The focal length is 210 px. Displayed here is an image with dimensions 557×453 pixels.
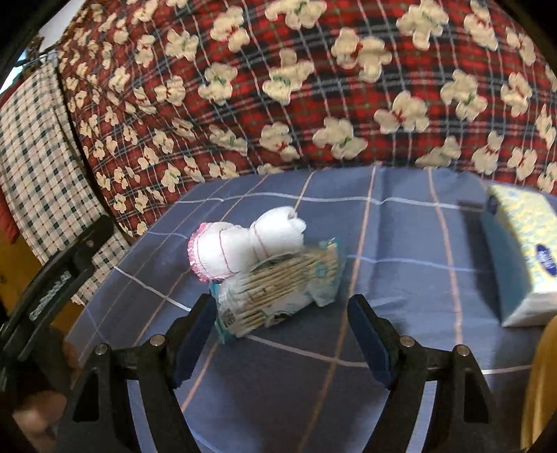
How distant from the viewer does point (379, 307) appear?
0.450 feet

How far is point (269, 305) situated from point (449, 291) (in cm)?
14.0

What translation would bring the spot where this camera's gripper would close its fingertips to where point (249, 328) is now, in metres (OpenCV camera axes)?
(-0.024, 0.028, 0.018)

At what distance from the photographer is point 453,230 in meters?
0.164

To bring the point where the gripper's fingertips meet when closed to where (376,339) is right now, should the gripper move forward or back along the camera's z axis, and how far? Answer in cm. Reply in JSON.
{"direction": "back", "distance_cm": 5.6}

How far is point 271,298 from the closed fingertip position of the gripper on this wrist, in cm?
1.9

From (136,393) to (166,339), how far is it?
0.135m

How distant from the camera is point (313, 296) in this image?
14.4 centimetres

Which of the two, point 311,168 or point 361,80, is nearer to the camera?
point 361,80

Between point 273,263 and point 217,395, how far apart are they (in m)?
0.108

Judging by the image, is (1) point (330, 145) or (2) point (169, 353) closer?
(2) point (169, 353)

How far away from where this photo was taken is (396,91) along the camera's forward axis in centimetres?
18.8

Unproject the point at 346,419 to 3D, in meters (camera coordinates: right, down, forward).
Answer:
(0.038, 0.104, 0.088)

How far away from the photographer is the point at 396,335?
0.238 feet

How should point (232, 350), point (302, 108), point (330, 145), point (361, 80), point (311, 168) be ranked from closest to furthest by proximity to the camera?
point (232, 350), point (361, 80), point (302, 108), point (330, 145), point (311, 168)

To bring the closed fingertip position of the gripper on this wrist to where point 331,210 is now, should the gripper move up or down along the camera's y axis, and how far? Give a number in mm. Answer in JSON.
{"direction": "up", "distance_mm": 70}

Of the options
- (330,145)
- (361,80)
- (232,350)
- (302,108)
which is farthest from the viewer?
(330,145)

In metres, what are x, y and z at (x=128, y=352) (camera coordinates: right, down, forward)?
(-0.062, 0.046, 0.061)

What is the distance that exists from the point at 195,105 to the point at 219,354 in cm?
35.7

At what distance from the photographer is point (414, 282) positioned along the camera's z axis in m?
0.143

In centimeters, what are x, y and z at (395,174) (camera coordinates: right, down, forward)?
(16.1, -9.3, 26.0)

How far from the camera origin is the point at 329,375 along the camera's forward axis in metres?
0.113

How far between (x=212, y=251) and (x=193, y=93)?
285 millimetres

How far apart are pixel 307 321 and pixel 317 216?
0.410 feet

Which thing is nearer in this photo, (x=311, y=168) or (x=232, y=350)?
(x=232, y=350)

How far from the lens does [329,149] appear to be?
29.0 centimetres

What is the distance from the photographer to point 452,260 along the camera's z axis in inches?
5.63
